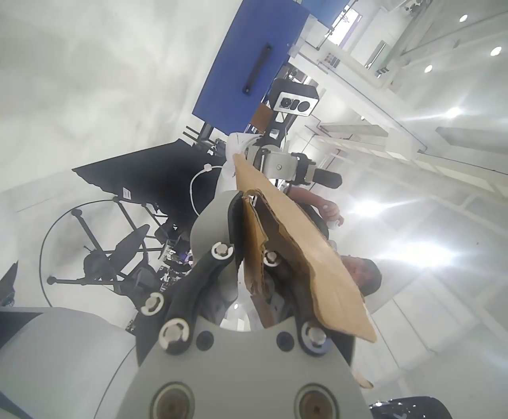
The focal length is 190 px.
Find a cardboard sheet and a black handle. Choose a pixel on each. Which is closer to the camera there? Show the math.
Cardboard sheet: pixel (339, 307), depth ~ 6.7 cm
Black handle: pixel (265, 52), depth ~ 50.6 cm
Comparison: 6.7 < 50.6
Answer: cardboard sheet
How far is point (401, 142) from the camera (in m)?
5.420
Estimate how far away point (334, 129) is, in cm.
731.3
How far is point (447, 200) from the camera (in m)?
4.730
